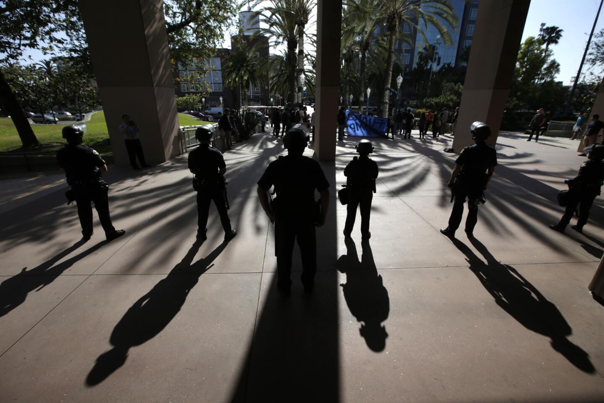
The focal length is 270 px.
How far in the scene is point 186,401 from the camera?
80.3 inches

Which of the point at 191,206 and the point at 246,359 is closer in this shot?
the point at 246,359

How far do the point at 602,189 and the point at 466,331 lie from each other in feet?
24.5

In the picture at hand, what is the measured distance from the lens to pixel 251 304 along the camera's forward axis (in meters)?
3.02

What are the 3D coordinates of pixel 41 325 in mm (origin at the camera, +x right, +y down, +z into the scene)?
(-2636, 1260, 2742)

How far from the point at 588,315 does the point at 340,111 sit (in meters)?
12.7

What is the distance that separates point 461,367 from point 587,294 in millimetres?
2190

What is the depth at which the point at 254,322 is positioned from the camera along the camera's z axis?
9.07 ft

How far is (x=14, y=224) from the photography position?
16.4ft

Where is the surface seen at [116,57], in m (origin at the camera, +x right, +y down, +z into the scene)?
(-5.96, -4.61, 8.70)

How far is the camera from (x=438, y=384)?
7.02ft

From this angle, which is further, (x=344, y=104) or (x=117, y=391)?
(x=344, y=104)

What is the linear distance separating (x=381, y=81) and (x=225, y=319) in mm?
39681

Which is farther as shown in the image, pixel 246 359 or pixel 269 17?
pixel 269 17

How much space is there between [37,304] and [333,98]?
9.05 m

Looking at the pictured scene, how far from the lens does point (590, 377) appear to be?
7.14ft

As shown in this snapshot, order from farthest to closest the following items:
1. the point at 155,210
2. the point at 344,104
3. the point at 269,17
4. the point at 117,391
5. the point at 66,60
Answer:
the point at 344,104 → the point at 269,17 → the point at 66,60 → the point at 155,210 → the point at 117,391

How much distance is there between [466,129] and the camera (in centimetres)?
1066

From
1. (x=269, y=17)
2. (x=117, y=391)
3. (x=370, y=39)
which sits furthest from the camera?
(x=370, y=39)

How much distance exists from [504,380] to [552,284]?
6.20ft

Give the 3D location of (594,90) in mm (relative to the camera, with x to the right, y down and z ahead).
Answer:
(24552, -9297, 22688)

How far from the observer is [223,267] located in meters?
3.70

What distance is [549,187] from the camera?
23.0 feet
